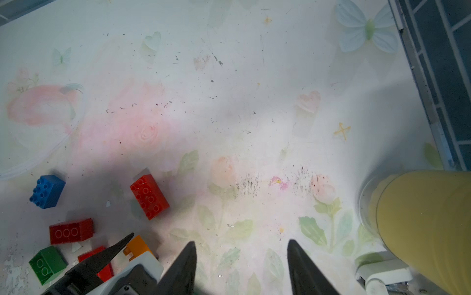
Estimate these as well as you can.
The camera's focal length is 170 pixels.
To bring the studs-up red brick @ 146,191 to the middle of the view, should the image content be dragged left or right?

Right.

Sliding the studs-up red brick @ 146,191 straight sideways in the image until it meets the small green brick @ 48,264, which direction would it travel: left or right?

Left.

Would cropping away the right half of the photo leave the small green brick @ 48,264 in it?

Yes.

